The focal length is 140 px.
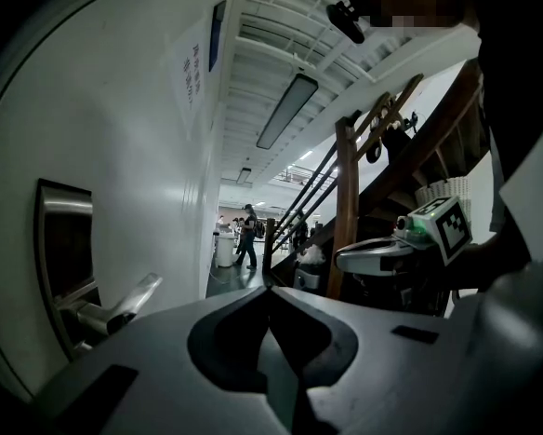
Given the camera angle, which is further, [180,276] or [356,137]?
[356,137]

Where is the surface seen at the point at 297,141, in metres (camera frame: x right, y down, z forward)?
(0.439, -1.287, 2.200)

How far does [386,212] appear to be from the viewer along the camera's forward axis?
133.0 cm

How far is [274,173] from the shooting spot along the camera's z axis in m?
3.385

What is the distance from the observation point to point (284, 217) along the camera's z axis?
260.5cm

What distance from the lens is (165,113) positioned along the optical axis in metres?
0.226

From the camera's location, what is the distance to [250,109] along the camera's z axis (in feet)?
5.244

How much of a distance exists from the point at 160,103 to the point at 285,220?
8.224ft

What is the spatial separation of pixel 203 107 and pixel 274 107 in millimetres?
1421

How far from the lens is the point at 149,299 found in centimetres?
23.3

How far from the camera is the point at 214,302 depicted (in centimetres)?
7.7

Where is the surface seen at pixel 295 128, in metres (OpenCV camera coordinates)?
(0.370, -1.360, 1.932)

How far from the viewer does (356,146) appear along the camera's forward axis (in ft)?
4.185

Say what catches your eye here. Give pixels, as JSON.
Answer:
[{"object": "lock plate", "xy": [63, 263]}]

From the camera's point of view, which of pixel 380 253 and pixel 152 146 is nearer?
pixel 380 253

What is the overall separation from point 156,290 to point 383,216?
6.055 feet

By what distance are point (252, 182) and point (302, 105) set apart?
3853 millimetres

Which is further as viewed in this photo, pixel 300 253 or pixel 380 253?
pixel 300 253
